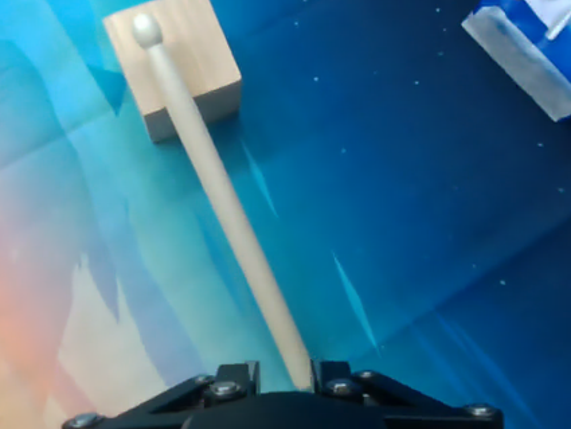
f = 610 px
<question>Guess how far the surface at (x=219, y=164) is from the lens. [cm] A rough figure will do. Spell it out.</question>
<answer>thirty-three centimetres</answer>
<question>Can you estimate how far the surface at (x=59, y=238) is from the surface at (x=547, y=109) in cm? A rough figure will do. Spell it out.</question>
<answer>thirty-two centimetres</answer>
<question>In this photo, does the surface at (x=547, y=109) lie less than 20 centimetres from the point the shot was taken from? Yes or no?</question>
<answer>no</answer>
<question>How far does the surface at (x=358, y=28) lie from the point of view of this shot in cm? A rough figure will do. Spell it out.</question>
<answer>forty-one centimetres</answer>
<question>How far back from the lens is the surface at (x=69, y=104) in cm? A rough figure will do. Spell it out.</question>
<answer>thirty-eight centimetres</answer>
